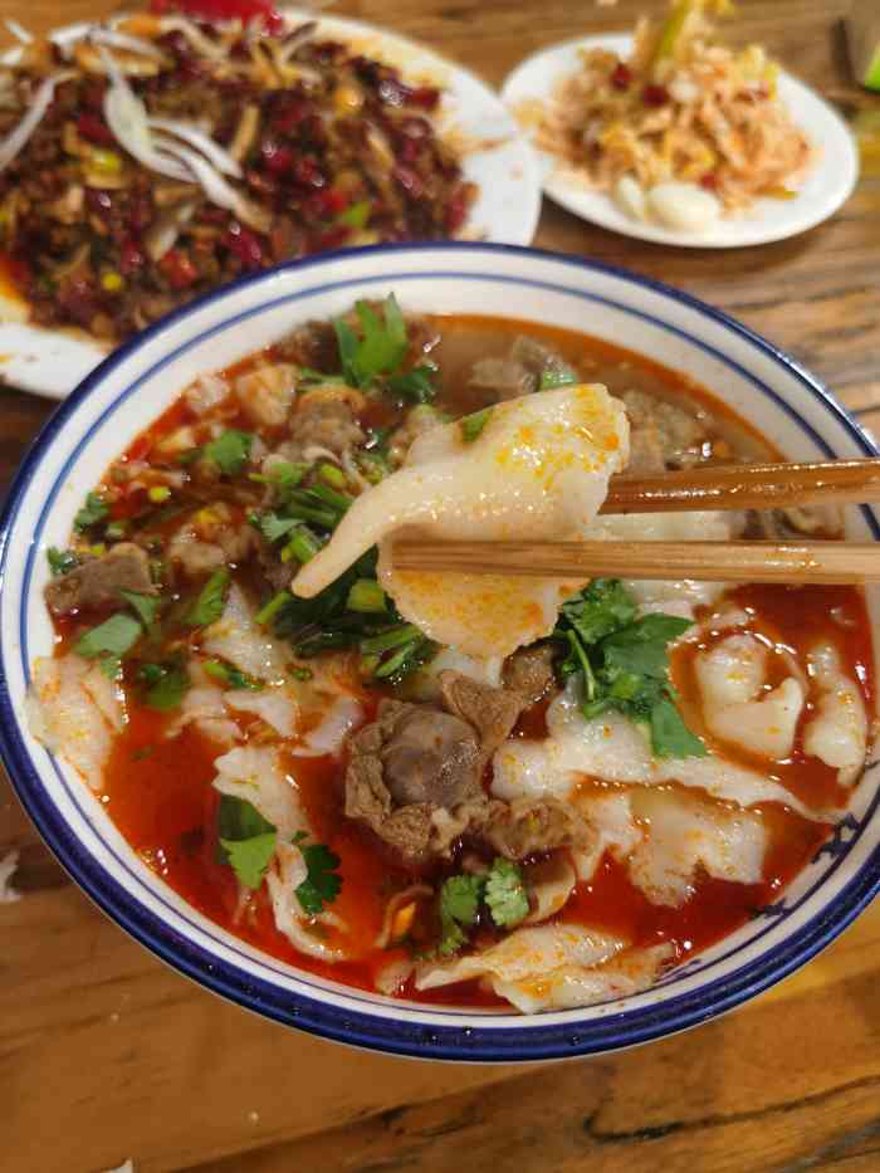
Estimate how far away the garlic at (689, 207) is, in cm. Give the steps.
Endpoints: (647, 199), (722, 213)
Actual size ≈ 3.0 cm
Size in pixels = sqrt((722 - 647)^2 + (213 - 199)^2) = 76 px
Focal length ≈ 910 px
Depth = focal length * actual size / size in pixels = 910 * 3.0 / 76 = 35.9 cm
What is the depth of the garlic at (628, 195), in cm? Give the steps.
Endpoints: (630, 176), (630, 216)
Actual size ≈ 1.6 cm
Size in pixels = 216 - 176 = 40 px
Depth = focal length * actual size / size in pixels = 910 * 1.6 / 40 = 36.4 cm
